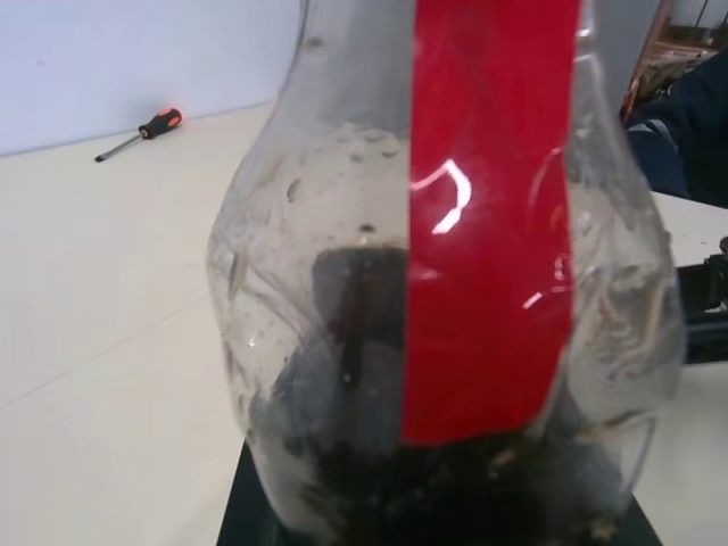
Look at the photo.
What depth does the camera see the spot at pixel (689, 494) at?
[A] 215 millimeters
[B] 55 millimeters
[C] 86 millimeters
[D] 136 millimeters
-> A
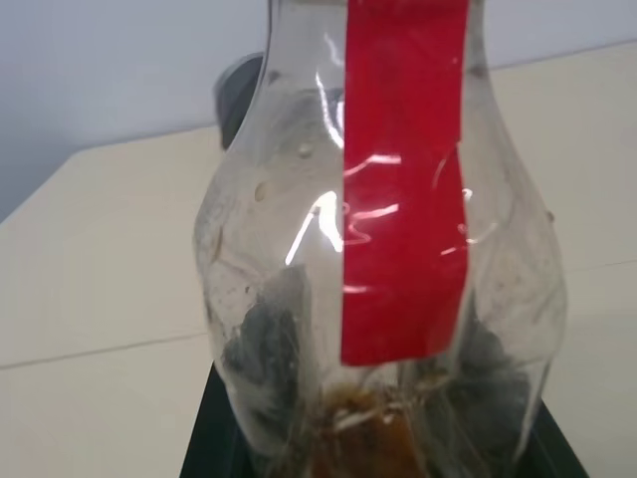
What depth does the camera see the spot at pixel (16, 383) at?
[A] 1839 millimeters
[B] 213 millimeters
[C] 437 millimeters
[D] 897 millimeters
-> B
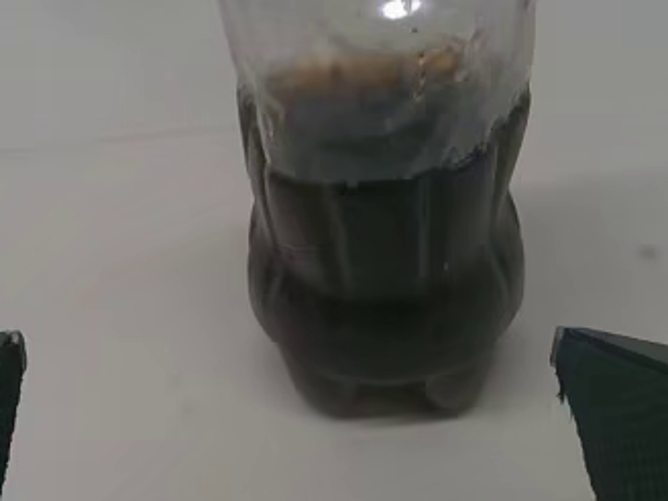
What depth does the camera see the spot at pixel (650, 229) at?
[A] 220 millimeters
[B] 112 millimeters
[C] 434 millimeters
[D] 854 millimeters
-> A
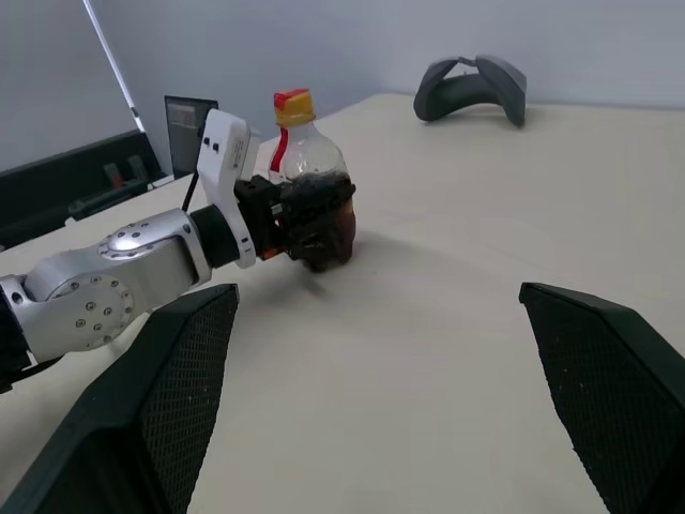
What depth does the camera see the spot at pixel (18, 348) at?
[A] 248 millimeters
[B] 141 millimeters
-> A
